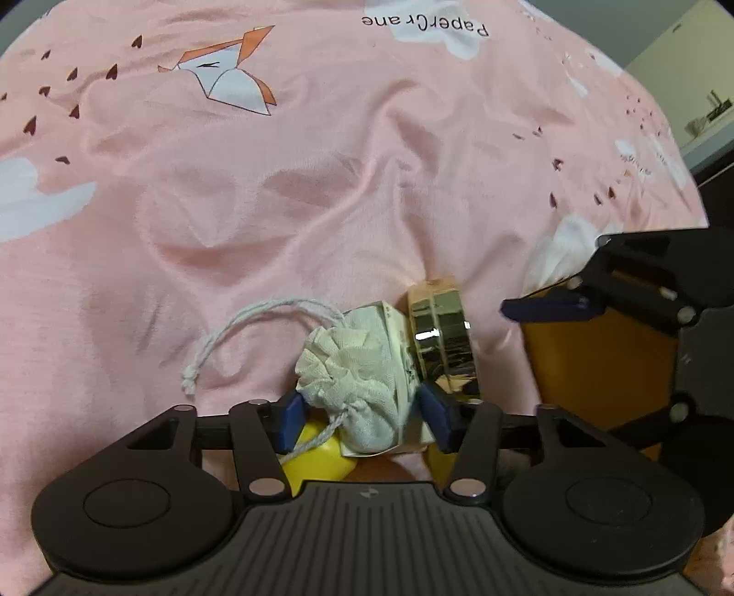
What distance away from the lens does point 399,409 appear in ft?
0.424

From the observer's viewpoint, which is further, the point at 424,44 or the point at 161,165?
the point at 424,44

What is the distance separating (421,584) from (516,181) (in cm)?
25.5

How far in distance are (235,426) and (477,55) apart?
457 millimetres

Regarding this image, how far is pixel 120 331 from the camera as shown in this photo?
0.314 ft

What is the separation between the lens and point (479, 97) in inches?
12.85

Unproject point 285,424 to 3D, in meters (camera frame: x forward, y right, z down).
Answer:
(0.103, -0.027, 0.039)

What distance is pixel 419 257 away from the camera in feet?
0.656

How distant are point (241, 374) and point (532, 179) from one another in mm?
247

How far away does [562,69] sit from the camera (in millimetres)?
394

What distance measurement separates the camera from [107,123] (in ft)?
0.488

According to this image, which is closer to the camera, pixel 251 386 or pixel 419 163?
pixel 251 386

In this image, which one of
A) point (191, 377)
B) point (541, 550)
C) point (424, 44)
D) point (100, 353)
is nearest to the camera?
point (541, 550)

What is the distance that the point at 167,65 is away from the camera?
0.589 feet

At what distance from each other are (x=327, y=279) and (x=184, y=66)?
0.682ft

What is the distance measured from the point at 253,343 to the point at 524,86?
16.82 inches

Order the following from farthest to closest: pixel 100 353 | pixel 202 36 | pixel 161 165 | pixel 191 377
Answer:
pixel 202 36 → pixel 161 165 → pixel 191 377 → pixel 100 353

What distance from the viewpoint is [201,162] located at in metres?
0.161

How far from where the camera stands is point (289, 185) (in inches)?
6.80

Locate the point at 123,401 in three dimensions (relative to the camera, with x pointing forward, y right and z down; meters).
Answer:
(0.088, -0.080, 0.032)

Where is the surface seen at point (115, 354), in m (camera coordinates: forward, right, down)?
(0.091, -0.085, 0.017)

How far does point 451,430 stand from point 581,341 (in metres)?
0.144

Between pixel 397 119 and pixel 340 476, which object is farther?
pixel 397 119
